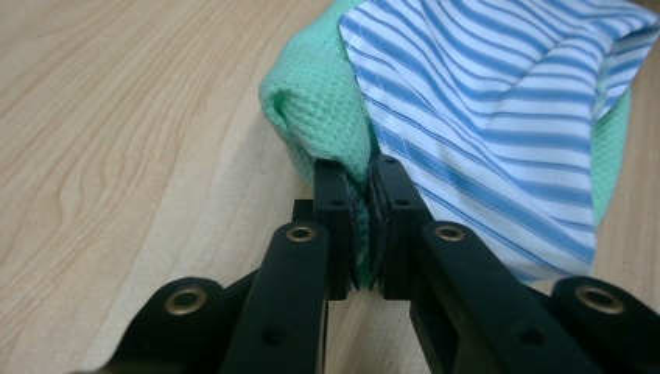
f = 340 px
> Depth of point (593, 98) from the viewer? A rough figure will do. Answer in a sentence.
The depth of point (593, 98) is 12 centimeters.
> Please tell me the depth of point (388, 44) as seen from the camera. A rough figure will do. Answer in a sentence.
From the viewpoint of this photo, point (388, 44) is 13 centimeters away.
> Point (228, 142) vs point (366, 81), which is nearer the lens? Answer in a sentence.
When point (228, 142) and point (366, 81) are compared by distance to the camera, the closer is point (366, 81).
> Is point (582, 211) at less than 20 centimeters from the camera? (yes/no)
Yes
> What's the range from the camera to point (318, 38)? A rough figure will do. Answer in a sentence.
The depth at point (318, 38) is 12 centimeters.
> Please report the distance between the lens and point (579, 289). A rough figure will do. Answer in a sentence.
Measured from the camera, point (579, 289) is 6 centimeters away.
